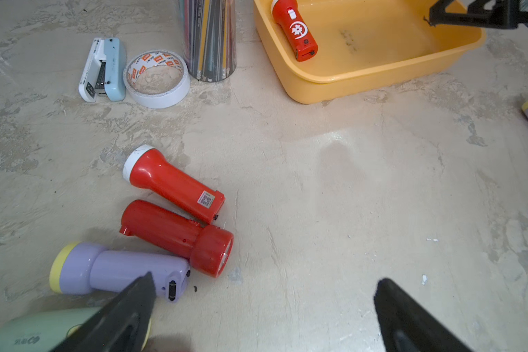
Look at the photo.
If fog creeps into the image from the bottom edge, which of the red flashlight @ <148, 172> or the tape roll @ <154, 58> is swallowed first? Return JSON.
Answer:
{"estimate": "the red flashlight"}
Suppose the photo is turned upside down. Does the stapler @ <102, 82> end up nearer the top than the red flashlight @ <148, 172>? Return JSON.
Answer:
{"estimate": "no"}
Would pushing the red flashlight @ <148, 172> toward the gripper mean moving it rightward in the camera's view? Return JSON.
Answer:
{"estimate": "yes"}
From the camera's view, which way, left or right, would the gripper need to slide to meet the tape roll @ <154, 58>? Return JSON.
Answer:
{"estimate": "left"}
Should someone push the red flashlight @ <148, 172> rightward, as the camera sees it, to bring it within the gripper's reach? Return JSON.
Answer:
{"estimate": "yes"}
